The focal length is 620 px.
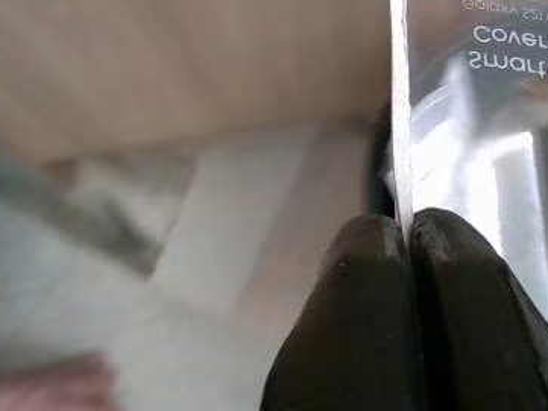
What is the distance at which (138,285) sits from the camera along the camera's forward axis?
78.0 cm

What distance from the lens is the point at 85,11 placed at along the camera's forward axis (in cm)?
48.6

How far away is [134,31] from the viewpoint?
516mm

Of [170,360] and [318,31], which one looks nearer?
[318,31]

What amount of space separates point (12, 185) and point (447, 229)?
0.896 m

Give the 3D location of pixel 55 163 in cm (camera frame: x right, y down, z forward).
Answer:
(-27.9, -5.6, 83.3)

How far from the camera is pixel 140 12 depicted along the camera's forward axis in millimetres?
494

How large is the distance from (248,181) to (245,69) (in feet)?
0.716

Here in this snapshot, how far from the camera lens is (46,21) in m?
0.495

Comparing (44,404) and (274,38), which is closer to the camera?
(274,38)

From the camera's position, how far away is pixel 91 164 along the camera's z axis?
33.85 inches

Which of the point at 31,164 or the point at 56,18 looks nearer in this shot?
the point at 56,18

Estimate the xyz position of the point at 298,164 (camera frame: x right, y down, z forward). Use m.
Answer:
(0.032, -0.054, 0.797)

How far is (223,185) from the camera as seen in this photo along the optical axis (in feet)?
2.641

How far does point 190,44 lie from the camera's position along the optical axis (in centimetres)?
54.4

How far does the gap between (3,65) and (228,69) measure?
190 mm

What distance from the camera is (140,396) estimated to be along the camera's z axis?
0.726 m

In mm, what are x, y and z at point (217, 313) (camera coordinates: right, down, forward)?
(-64, 125, 741)

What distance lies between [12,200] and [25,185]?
0.026 m

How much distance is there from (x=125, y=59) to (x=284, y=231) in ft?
0.971

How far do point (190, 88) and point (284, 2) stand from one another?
16.5 centimetres
